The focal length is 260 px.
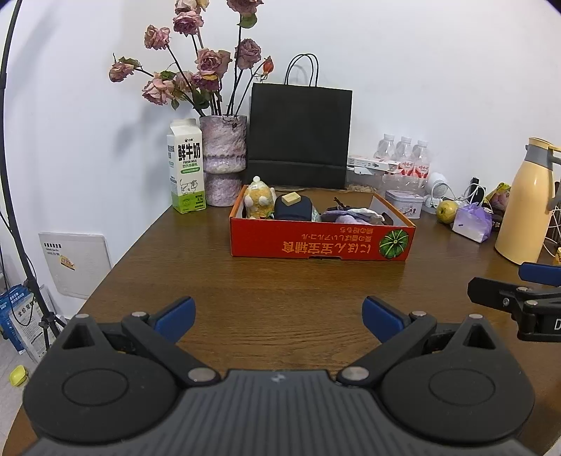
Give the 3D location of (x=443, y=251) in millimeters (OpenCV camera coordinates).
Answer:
(363, 39, 495)

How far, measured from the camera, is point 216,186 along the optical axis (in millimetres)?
656

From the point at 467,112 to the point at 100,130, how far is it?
1.25 metres

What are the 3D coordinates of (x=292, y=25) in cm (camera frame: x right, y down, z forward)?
(3.9, -59.7, 57.4)

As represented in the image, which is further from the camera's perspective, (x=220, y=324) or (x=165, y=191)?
(x=165, y=191)

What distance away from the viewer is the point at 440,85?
2.093ft

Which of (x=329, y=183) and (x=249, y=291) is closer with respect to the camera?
(x=249, y=291)

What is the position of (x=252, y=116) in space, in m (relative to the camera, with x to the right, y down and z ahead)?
(-0.065, -0.286, 0.591)

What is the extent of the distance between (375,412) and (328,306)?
299 millimetres

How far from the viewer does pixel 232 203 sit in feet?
2.23

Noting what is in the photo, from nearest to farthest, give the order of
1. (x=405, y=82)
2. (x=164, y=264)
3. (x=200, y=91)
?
(x=164, y=264), (x=200, y=91), (x=405, y=82)

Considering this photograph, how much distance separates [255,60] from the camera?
47.8 centimetres

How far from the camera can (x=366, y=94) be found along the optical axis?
2.179 feet

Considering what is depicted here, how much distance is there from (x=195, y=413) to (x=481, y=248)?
2.309 ft

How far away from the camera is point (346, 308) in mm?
331

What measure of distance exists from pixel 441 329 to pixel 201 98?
65.0cm

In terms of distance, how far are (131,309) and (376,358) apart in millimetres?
330

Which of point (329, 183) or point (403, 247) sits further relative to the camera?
point (329, 183)

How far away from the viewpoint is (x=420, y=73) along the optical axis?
62.6cm

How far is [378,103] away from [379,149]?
0.14 m

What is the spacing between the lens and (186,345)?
0.847 ft

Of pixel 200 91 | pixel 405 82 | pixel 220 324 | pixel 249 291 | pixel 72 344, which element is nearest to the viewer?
pixel 72 344

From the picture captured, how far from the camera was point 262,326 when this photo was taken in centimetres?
29.7
